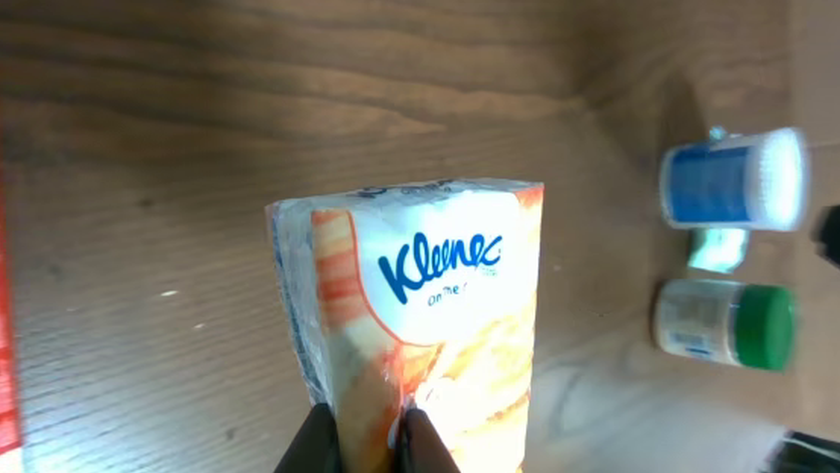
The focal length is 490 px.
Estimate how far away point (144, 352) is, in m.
0.184
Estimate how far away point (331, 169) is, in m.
0.229
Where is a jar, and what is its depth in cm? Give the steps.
Location: (722, 320)
Edges: (719, 362), (729, 282)
Apparent span = sqrt((729 - 719)^2 + (362 - 282)^2) = 81 px
Actual span: about 6.4 cm
Depth = focal length * actual span / apparent span = 490 * 6.4 / 81 = 38.7 cm
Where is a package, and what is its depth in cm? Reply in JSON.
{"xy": [408, 258], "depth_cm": 7.9}
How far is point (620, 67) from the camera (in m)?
0.379
